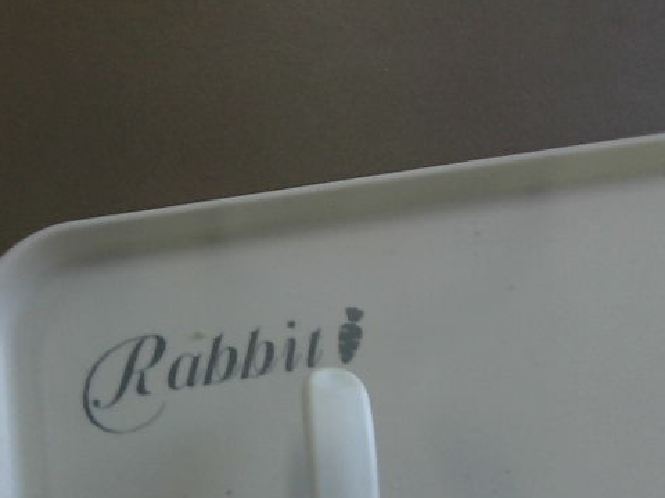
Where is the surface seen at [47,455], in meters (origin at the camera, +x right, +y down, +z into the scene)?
(-0.083, 0.060, 0.180)

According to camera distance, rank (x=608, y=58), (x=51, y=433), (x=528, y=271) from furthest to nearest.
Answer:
(x=608, y=58) > (x=528, y=271) > (x=51, y=433)

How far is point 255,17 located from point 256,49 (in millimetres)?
13

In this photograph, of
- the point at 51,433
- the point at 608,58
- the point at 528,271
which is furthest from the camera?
the point at 608,58

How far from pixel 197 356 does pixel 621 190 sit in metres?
0.146

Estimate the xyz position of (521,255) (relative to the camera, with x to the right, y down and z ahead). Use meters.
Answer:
(0.059, 0.002, 0.206)

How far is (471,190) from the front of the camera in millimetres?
208

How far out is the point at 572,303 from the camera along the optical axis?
20.3 cm

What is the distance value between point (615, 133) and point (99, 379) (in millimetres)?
186

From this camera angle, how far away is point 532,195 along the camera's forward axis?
21.2 cm

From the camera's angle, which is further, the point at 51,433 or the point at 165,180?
the point at 165,180

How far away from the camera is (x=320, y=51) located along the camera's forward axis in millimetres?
224

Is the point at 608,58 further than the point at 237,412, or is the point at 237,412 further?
the point at 608,58

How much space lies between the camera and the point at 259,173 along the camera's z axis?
0.211 metres

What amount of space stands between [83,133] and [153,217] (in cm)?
4.5

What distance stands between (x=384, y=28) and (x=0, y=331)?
16.1 cm

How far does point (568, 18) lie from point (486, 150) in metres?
0.060

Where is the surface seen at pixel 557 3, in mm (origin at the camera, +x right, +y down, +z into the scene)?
(80, -87, 235)

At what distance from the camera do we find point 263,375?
0.626 ft

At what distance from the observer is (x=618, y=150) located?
0.689 ft

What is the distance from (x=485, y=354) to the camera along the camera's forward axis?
0.197m

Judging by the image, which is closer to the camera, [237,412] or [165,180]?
[237,412]

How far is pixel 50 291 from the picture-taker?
19.2 centimetres
